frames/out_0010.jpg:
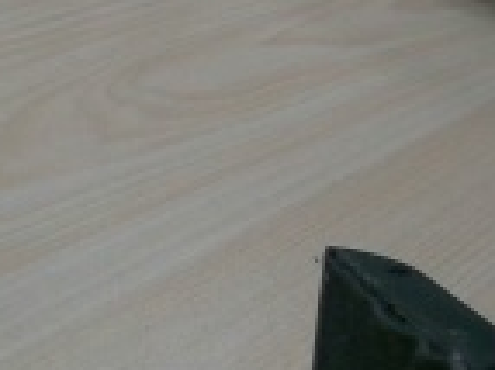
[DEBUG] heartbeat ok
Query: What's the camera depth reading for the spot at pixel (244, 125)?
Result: about 26.0cm
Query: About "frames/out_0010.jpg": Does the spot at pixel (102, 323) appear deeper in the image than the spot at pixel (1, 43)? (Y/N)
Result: N
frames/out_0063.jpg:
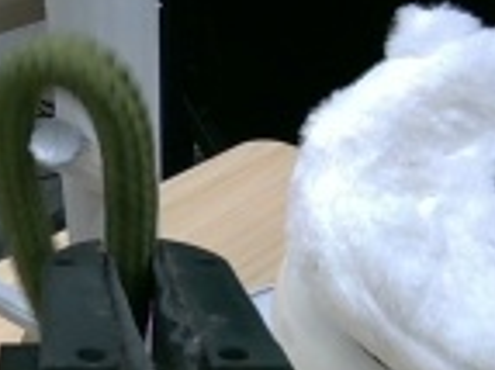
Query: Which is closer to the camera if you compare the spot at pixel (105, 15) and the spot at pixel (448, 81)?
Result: the spot at pixel (105, 15)
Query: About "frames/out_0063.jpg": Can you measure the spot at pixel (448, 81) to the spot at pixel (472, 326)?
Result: about 7.8cm
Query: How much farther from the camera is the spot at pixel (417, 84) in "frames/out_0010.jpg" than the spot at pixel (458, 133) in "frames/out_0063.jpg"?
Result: 5.5cm
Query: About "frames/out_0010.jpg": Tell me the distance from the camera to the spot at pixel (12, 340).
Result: about 16.3cm
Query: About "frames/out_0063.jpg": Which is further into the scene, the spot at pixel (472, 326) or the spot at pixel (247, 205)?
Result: the spot at pixel (247, 205)
